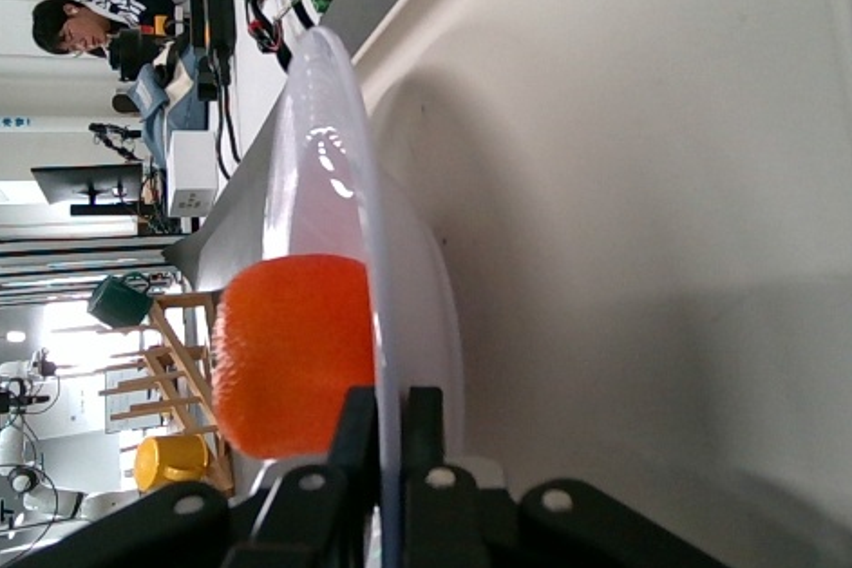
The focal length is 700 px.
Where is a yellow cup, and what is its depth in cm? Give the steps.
Pixel: (165, 458)
Edge pixels: (134, 463), (208, 463)
Apparent size = 208 - 134 = 74 px
Real size ≈ 9.2 cm
Depth = focal length × real size / apparent size = 700 × 9.2 / 74 = 87.0 cm
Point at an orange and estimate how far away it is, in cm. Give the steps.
Pixel: (295, 322)
Edge pixels: (293, 255), (293, 454)
Apparent size = 454 - 255 = 199 px
Real size ≈ 5.6 cm
Depth = focal length × real size / apparent size = 700 × 5.6 / 199 = 19.7 cm
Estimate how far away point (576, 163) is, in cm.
16.6
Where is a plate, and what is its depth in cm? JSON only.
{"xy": [331, 201], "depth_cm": 26.5}
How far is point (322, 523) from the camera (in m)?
0.105
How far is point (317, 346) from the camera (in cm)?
19.2
